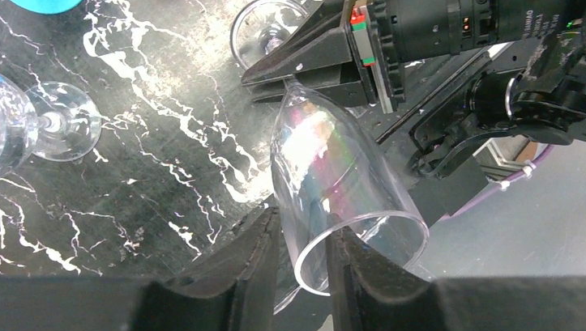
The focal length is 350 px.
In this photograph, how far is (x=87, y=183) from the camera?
0.324 m

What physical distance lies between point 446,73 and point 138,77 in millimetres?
317

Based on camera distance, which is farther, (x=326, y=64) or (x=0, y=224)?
(x=0, y=224)

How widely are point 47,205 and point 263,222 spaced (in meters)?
0.286

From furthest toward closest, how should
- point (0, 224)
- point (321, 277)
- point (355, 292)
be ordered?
point (0, 224) → point (321, 277) → point (355, 292)

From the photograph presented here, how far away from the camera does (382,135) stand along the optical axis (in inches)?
14.91

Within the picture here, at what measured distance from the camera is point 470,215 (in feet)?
1.356

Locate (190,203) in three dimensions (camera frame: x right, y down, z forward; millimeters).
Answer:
(-100, 37, 345)

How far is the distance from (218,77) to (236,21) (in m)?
0.054

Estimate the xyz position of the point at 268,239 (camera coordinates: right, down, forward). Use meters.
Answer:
(-0.007, 0.023, 0.108)

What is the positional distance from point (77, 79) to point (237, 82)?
138 millimetres

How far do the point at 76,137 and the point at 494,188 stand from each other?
0.450 m

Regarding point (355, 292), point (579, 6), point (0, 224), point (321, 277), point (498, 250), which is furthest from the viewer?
point (498, 250)

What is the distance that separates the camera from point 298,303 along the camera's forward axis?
38.0 cm

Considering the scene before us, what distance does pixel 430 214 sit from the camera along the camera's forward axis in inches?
15.74

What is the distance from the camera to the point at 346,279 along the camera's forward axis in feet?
0.258

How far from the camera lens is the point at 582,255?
0.459m

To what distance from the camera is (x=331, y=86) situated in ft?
0.759

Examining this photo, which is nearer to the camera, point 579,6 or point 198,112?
point 579,6

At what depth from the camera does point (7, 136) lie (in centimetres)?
18.1

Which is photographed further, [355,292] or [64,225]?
[64,225]

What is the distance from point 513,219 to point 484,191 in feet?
0.204

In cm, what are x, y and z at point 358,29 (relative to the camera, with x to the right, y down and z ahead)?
(3.7, -7.7, 19.9)
